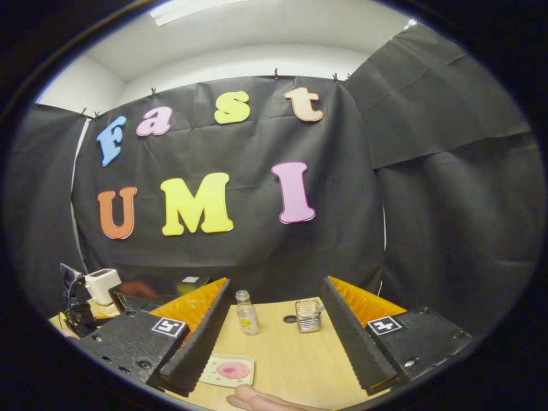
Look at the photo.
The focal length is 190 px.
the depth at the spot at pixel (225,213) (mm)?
800 mm

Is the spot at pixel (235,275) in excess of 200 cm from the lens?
no

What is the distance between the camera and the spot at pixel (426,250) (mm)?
520 mm

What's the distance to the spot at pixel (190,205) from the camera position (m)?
0.790 m

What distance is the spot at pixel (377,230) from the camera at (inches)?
32.0 in

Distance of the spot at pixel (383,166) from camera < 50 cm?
no

